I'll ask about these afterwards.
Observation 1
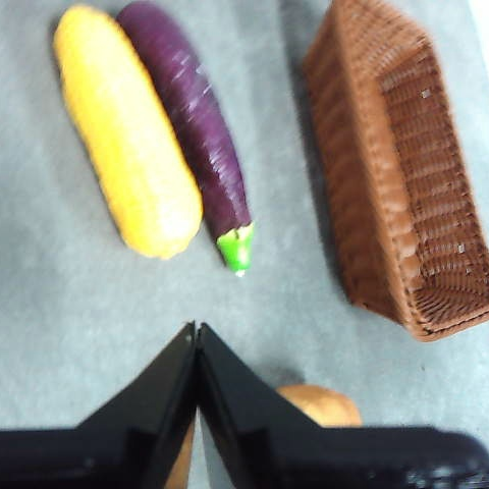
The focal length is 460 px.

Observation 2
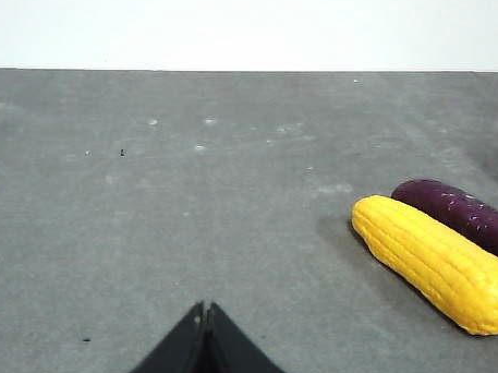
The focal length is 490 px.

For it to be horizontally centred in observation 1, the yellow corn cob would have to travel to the right.
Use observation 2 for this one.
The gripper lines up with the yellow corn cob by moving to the right.
